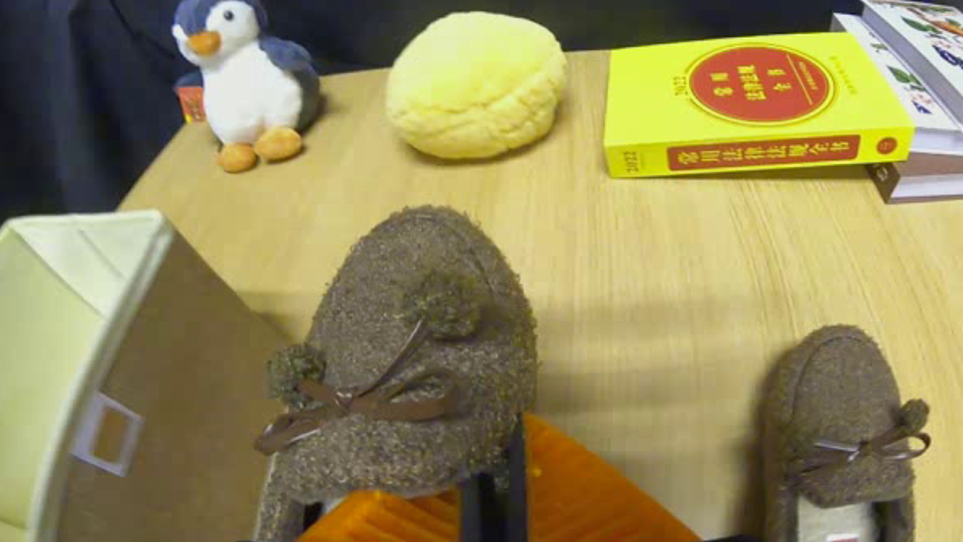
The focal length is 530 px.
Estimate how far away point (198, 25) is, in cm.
45.0
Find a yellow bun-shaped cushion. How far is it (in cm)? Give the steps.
Position in the image: (477, 86)
Opposite edges: (386, 86), (564, 86)
Size in the image = 564 − 386 = 178 px
Physical size ≈ 15.7 cm
Depth = focal length × physical size / size in the image = 530 × 15.7 / 178 = 46.7 cm
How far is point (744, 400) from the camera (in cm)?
28.1
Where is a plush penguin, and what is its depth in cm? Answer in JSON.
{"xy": [239, 70], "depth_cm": 50.4}
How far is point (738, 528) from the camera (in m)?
0.226
